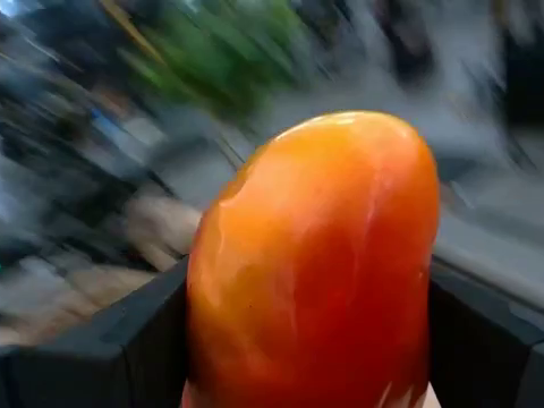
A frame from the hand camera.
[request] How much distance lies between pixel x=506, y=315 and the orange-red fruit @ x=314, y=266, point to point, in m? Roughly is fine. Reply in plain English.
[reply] In the real scene, pixel x=506, y=315 and the orange-red fruit @ x=314, y=266 are separated by 0.04 m, point to point.
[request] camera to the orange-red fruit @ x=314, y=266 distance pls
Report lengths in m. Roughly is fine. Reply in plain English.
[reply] Measured from the camera, the orange-red fruit @ x=314, y=266 is 0.08 m away.
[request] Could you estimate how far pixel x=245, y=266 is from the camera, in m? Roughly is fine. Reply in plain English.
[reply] The depth at pixel x=245, y=266 is 0.09 m.
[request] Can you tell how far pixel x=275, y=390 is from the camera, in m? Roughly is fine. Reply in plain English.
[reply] The depth at pixel x=275, y=390 is 0.09 m.
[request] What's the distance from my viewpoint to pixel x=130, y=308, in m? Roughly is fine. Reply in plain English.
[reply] The estimated depth of pixel x=130, y=308 from the camera is 0.07 m.
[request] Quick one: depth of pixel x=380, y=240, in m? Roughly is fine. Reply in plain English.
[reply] In camera coordinates, pixel x=380, y=240 has a depth of 0.09 m.
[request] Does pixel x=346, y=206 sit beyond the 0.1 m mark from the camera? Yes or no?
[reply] No.
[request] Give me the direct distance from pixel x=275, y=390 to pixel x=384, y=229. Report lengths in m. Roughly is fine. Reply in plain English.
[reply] Pixel x=275, y=390 and pixel x=384, y=229 sit about 0.05 m from each other.
